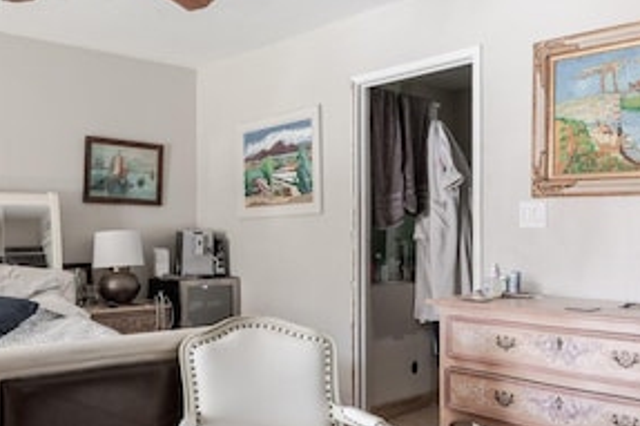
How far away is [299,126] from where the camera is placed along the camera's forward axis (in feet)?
14.1

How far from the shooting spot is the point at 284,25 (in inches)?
163

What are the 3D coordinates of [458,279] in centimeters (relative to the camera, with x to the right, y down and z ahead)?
(90, 46, 432)

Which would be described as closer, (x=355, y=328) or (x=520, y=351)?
(x=520, y=351)

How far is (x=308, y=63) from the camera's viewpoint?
428 cm

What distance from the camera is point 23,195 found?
4.01 metres

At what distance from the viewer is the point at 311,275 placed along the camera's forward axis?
4236 mm

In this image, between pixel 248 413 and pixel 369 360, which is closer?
pixel 248 413

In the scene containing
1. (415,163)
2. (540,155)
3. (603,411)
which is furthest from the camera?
(415,163)

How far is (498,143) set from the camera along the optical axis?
3.31m

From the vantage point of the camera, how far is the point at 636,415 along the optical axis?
236 centimetres

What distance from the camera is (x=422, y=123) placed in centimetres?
481

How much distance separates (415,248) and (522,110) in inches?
70.2

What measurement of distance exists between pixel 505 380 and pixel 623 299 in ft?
2.17

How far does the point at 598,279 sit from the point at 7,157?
3.63 metres

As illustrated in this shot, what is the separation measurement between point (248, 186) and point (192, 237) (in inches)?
23.1

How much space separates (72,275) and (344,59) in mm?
2262

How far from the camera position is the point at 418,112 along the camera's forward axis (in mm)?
4809

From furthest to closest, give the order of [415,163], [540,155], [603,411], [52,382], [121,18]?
[415,163] → [121,18] → [540,155] → [603,411] → [52,382]

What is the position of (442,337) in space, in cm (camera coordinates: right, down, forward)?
(55, 58, 295)

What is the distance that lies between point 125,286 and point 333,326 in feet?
4.76

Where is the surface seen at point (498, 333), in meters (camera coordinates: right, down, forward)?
(0.73, 0.51, 2.73)
